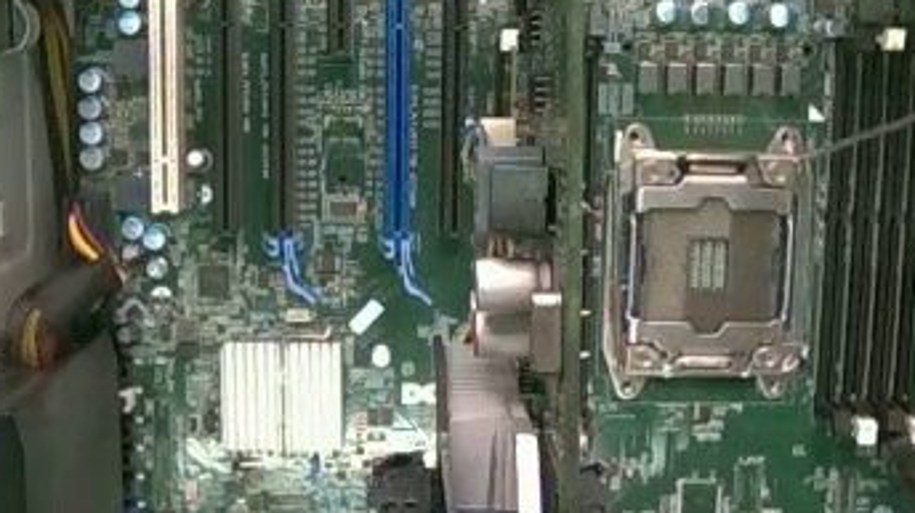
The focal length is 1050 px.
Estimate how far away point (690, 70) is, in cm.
38.0
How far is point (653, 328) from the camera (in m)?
0.39
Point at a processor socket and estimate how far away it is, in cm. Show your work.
Location: (706, 288)
Opposite edges: (703, 375), (710, 152)
Span in pixels = √((710 − 703)² + (375 − 152)²) = 223 px
Actual span ≈ 8.3 cm
Depth = focal length × actual span ÷ span in pixels = 1050 × 8.3 ÷ 223 = 39.1 cm
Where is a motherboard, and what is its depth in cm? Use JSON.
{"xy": [320, 107], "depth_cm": 37.8}
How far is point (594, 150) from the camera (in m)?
0.38
